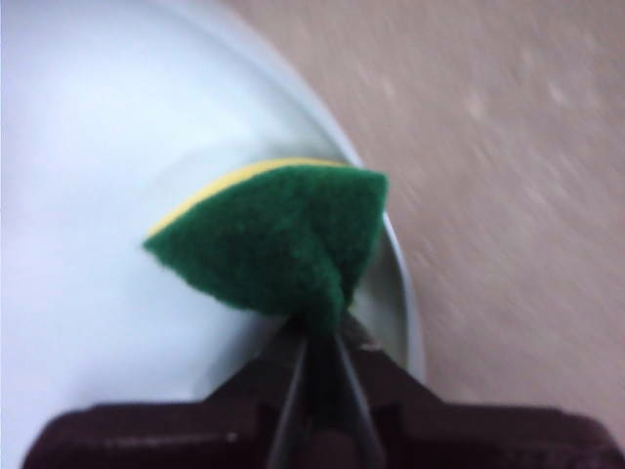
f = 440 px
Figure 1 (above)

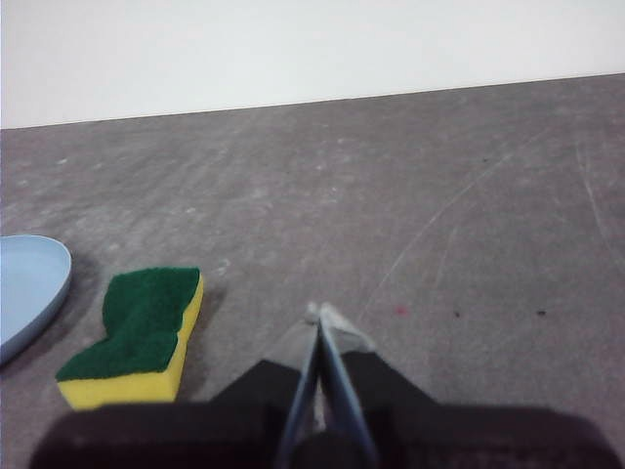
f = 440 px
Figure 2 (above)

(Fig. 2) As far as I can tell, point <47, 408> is 0.275 metres from the camera.
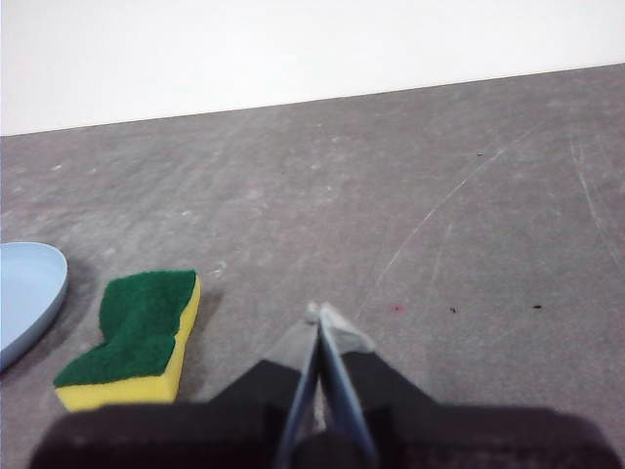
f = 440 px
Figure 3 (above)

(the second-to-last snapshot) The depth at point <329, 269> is 0.359 metres.
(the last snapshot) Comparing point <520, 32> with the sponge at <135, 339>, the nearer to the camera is the sponge at <135, 339>.
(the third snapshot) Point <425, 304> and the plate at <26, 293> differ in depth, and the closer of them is point <425, 304>.
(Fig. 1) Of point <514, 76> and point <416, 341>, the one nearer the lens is point <416, 341>.
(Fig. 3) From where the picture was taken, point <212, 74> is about 0.767 metres away.
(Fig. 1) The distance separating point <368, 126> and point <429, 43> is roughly 0.103 metres.
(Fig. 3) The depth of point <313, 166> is 0.531 metres.
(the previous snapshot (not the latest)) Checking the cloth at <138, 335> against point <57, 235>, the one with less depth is the cloth at <138, 335>.
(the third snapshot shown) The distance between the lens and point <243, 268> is 0.376 metres.
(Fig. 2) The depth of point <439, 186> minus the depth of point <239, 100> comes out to -0.338 metres.
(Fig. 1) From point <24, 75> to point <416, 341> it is 0.279 metres.
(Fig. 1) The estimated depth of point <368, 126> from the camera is 0.319 metres.
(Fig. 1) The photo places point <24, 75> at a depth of 0.251 metres.
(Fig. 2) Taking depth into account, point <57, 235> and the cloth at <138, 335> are 0.266 metres apart.
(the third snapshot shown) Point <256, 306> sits 0.332 metres from the camera.
